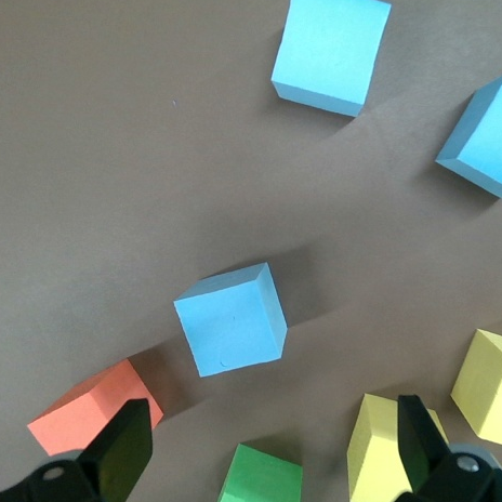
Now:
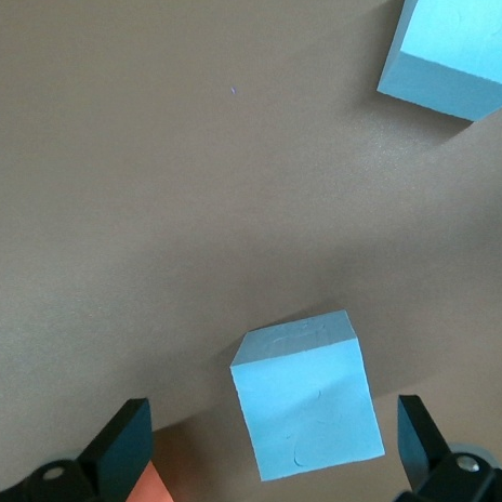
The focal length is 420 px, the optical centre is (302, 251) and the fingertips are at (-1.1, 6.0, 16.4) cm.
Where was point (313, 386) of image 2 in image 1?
[229, 313]
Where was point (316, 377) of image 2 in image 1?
[231, 307]
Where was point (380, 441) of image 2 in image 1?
[277, 350]
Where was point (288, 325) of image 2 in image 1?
[225, 274]
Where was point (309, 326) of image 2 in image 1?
[237, 274]
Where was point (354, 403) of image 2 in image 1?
[258, 324]
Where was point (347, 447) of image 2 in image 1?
[255, 353]
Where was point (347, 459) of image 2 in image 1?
[255, 361]
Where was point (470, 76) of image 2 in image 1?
[321, 94]
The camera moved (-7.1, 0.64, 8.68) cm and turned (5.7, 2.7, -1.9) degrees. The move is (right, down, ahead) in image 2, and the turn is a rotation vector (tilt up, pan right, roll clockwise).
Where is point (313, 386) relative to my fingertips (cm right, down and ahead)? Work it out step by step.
Same point in image 1: (229, 313)
Lens distortion: small
Without the rotation = (229, 313) rotated by (-5.7, -2.7, 1.9) degrees = (204, 354)
Parallax in x = 204 − 313 = -109 px
Pixels from centre = 204 − 302 = -98 px
Depth = (focal length × move right − pixels from centre × move ahead) / parallax = (420 × (-7.1) − (-98) × 8.68) / (-109) = (-2982 − (-850.64)) / (-109) = -2131.36 / (-109) = 19.6 cm
Right of the camera = (x − centre x) × depth / focal length = (313 − 302) × 19.6 / 420 = 0.5 cm
Down from the camera = (y − centre y) × depth / focal length = (386 − 251) × 19.6 / 420 = 6.3 cm
From the fingertips = (right, down, depth) − fingertips = (0.5, 6.3, 19.6) − (-1.1, 6.0, 16.4) = (1.6, 0.3, 3.2) cm
Between the fingers? no
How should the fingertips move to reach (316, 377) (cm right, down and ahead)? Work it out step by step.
Same point in image 1: (231, 307)
Lens distortion: small
Without the rotation = (231, 307) rotated by (-5.7, -2.7, 1.9) degrees = (206, 348)
Parallax in x = 206 − 316 = -110 px
Pixels from centre = 206 − 302 = -96 px
Depth = (focal length × move right − pixels from centre × move ahead) / parallax = (420 × (-7.1) − (-96) × 8.68) / (-110) = (-2982 − (-833.28)) / (-110) = -2148.72 / (-110) = 19.5 cm
Right of the camera = (x − centre x) × depth / focal length = (316 − 302) × 19.5 / 420 = 0.7 cm
Down from the camera = (y − centre y) × depth / focal length = (377 − 251) × 19.5 / 420 = 5.8 cm
From the fingertips = (right, down, depth) − fingertips = (0.7, 5.8, 19.5) − (-1.1, 6.0, 16.4) = (1.8, -0.2, 3.1) cm
Between the fingers? no
